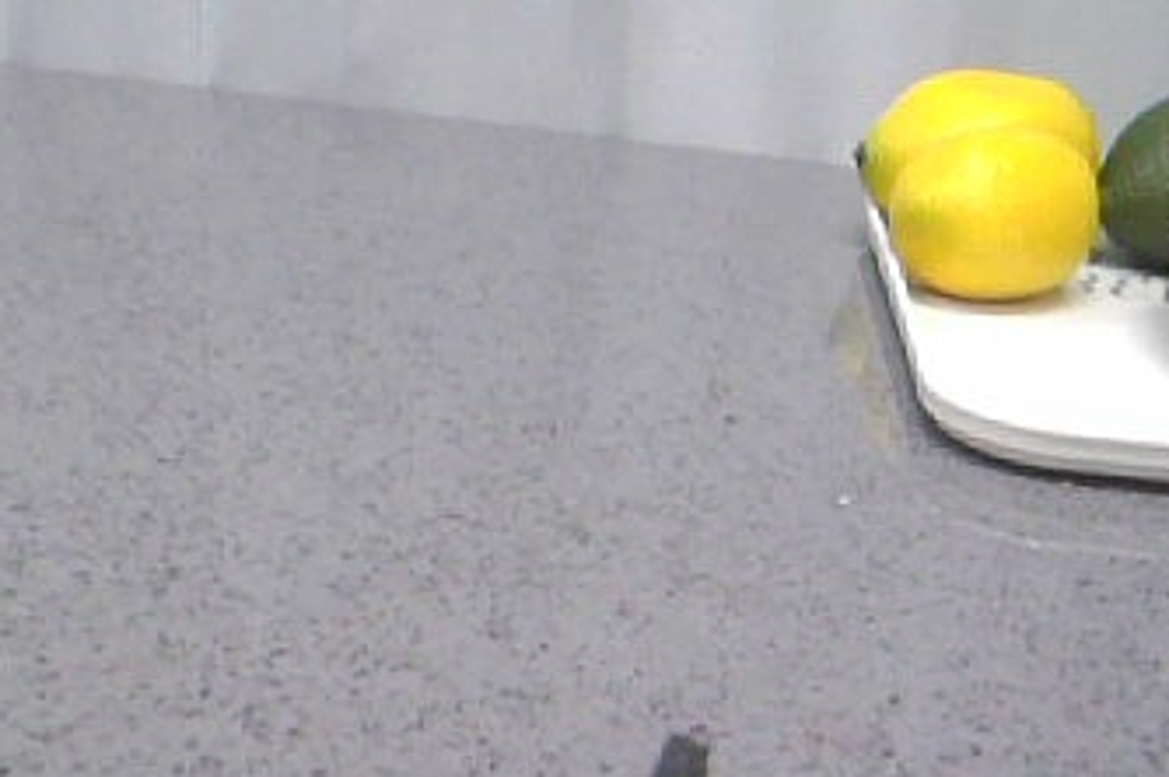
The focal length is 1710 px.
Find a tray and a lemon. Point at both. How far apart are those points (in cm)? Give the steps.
Tray: at (1097, 376), depth ≈ 50.9 cm
Lemon: at (995, 208), depth ≈ 53.7 cm
Difference across the image ≈ 6.1 cm
Depth difference = 53.7 - 50.9 = 2.8 cm
Distance = √(difference across the image² + depth difference²) = √(6.1² + 2.8²) = 6.7 cm
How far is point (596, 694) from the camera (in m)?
0.31
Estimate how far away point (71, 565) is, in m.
0.34
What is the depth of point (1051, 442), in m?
0.43
